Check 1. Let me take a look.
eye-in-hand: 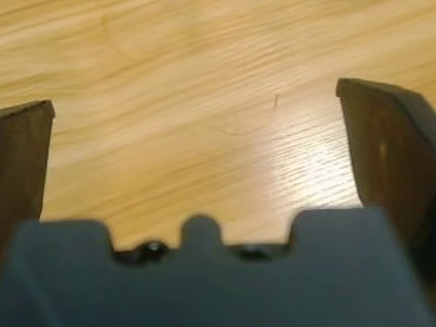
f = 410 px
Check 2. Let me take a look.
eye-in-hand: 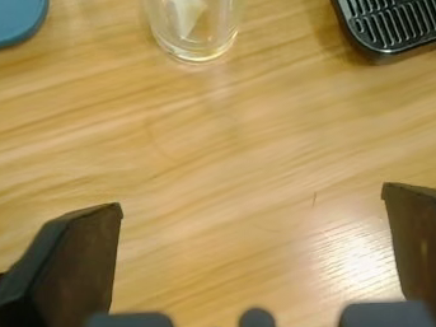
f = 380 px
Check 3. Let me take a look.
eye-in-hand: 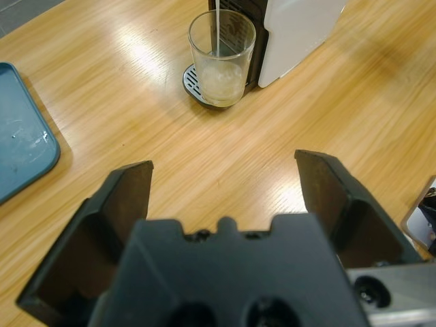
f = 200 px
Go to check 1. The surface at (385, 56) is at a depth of 12.0 in.
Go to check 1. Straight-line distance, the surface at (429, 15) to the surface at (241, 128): 6.6 in.
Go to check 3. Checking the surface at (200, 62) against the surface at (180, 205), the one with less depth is the surface at (200, 62).
